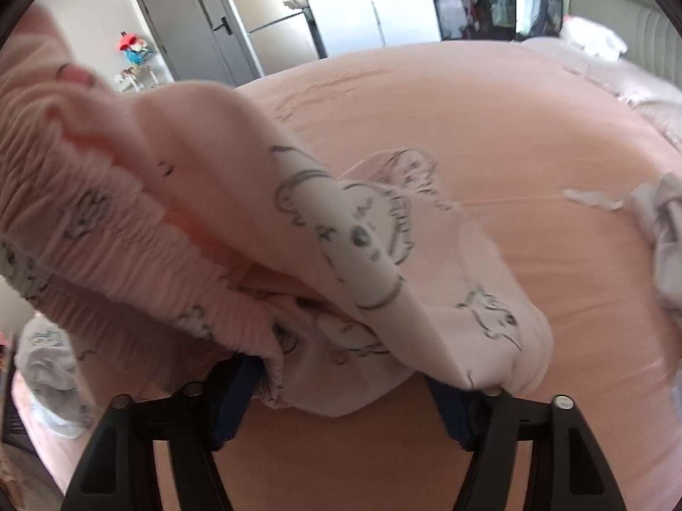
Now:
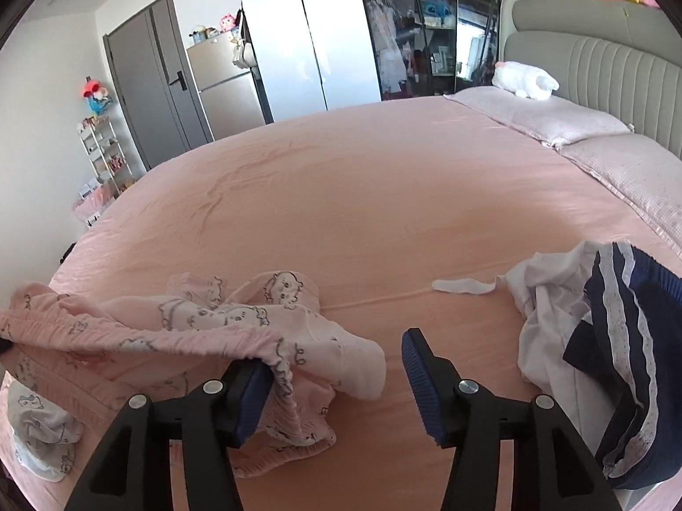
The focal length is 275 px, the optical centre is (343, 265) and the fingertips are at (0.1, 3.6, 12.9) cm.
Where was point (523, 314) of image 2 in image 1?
[651, 235]
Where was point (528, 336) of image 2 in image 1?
[663, 255]
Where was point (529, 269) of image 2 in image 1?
[663, 185]
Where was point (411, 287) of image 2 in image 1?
[539, 192]
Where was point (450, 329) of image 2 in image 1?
[593, 238]
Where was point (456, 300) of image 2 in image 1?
[589, 212]
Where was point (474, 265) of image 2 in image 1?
[596, 182]
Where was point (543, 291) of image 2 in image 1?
[676, 206]
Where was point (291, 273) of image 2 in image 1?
[418, 152]
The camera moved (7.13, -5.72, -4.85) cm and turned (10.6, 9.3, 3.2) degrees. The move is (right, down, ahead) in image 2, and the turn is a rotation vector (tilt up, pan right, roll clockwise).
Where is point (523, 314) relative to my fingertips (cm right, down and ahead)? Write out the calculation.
Match in image 1: (651, 235)
Lens distortion: too large to triangulate
Depth: about 20.4 cm
Right of the camera: about 16.0 cm
Down from the camera: about 4.4 cm
Offset = (right, down, depth) - fingertips = (16.0, 4.4, 20.4) - (0.1, 3.6, 12.9) = (15.9, 0.8, 7.5) cm
Between the fingers? no
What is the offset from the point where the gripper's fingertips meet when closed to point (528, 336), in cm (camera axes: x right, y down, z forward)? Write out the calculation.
Match in image 1: (663, 255)
Lens distortion: too large to triangulate
Depth: about 17.2 cm
Right of the camera: about 14.2 cm
Down from the camera: about 5.5 cm
Offset = (right, down, depth) - fingertips = (14.2, 5.5, 17.2) - (0.1, 3.6, 12.9) = (14.1, 1.9, 4.3) cm
Between the fingers? no
